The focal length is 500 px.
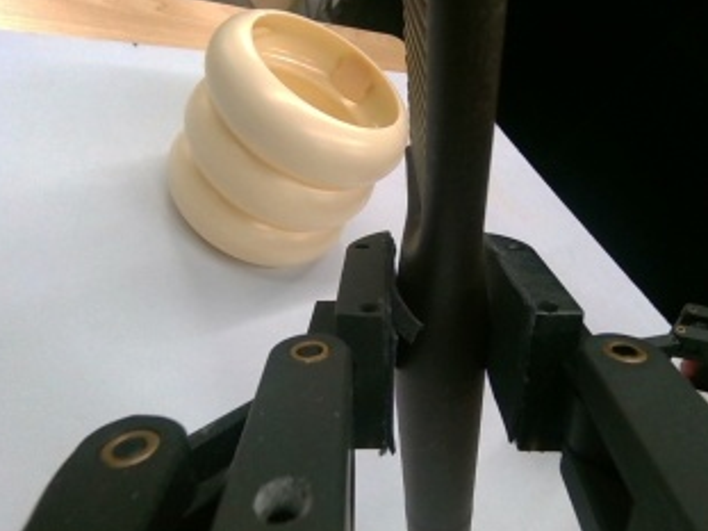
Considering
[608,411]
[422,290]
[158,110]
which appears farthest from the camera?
[158,110]

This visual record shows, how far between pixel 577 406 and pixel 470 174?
40 mm

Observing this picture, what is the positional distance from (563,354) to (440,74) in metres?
0.047

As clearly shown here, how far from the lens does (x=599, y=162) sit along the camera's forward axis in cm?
111.9

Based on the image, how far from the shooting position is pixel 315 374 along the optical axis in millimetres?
68

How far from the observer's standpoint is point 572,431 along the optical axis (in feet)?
0.251

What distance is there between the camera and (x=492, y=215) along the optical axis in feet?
1.476

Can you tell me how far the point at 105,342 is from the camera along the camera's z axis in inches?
8.32

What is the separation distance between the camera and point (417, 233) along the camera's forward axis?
0.288 feet

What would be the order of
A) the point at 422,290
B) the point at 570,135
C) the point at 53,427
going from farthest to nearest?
the point at 570,135
the point at 53,427
the point at 422,290

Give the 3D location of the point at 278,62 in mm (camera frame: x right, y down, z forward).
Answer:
(-40, -109, 268)

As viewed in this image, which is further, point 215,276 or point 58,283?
point 215,276

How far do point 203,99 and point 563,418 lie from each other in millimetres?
209

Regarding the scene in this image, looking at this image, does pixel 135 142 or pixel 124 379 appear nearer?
pixel 124 379

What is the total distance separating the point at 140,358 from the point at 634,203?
3.725 feet

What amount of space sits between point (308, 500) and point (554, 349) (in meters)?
0.046

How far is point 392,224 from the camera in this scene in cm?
36.3

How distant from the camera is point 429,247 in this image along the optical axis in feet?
0.281

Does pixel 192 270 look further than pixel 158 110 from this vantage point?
No

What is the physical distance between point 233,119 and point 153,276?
85mm

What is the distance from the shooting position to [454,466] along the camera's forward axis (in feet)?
0.335

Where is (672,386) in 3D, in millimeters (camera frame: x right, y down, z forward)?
(42, 16, 62)

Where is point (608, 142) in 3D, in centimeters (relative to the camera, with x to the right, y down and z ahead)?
(58.7, -28.3, 109.9)
